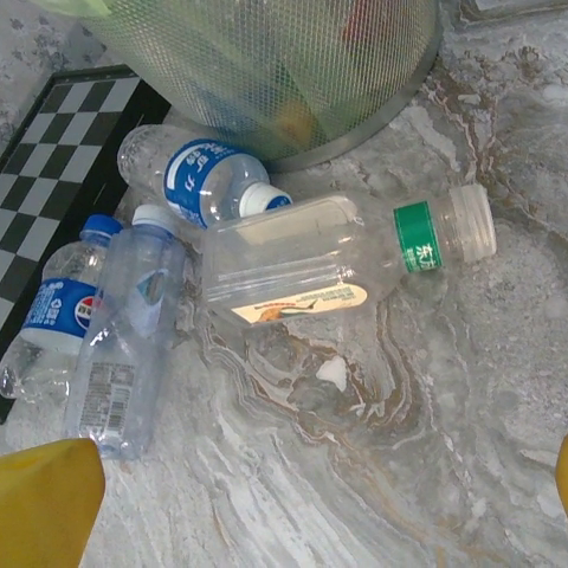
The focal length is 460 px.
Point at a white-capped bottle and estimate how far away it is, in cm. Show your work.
Location: (210, 182)
Edge pixels: (183, 218), (221, 142)
Size in the image = sqrt((221 - 183)^2 + (218 - 142)^2) = 85 px
True size ≈ 5.9 cm
Depth = focal length * true size / size in the image = 460 * 5.9 / 85 = 31.9 cm
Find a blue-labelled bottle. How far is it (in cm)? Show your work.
Location: (36, 367)
Edge pixels: (25, 399), (88, 218)
Size in the image = sqrt((88 - 25)^2 + (399 - 218)^2) = 192 px
True size ≈ 15.2 cm
Depth = focal length * true size / size in the image = 460 * 15.2 / 192 = 36.4 cm
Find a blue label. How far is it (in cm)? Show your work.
Location: (62, 307)
Edge pixels: (55, 331), (64, 278)
Size in the image = sqrt((64 - 55)^2 + (331 - 278)^2) = 54 px
True size ≈ 4.1 cm
Depth = focal length * true size / size in the image = 460 * 4.1 / 54 = 34.9 cm
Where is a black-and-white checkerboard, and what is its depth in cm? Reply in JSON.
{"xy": [55, 176], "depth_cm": 44.0}
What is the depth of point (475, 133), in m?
0.30
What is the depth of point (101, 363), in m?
0.29
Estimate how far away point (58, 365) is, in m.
0.35
